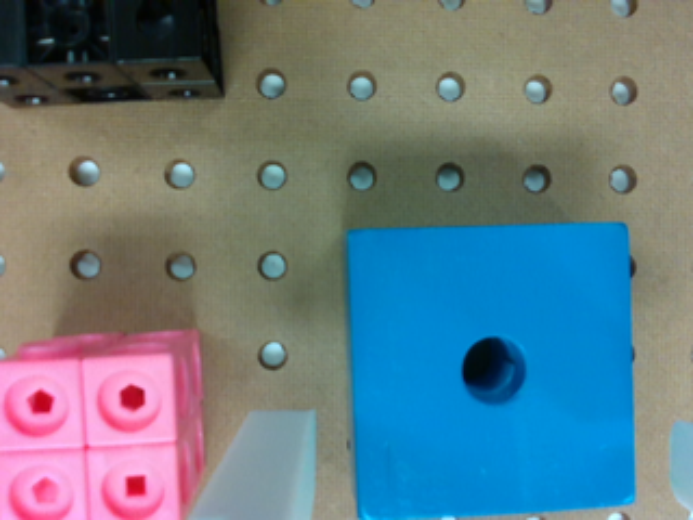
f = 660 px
3D dist pixel (412, 421) to pixel (319, 172) ... 7.3 centimetres
range to pixel (74, 191) ... 18.3 centimetres
deeper of pixel (438, 308) and pixel (325, 135) ... Pixel (325, 135)
distance between pixel (438, 308) and pixel (325, 135) ... 6.1 centimetres
pixel (319, 172)/pixel (412, 421) closer to camera ... Pixel (412, 421)
pixel (74, 191)–pixel (55, 22) distance ... 5.0 centimetres
pixel (503, 341) distance from viewpoint ... 16.8 centimetres
depth to pixel (55, 22) ... 14.7 centimetres
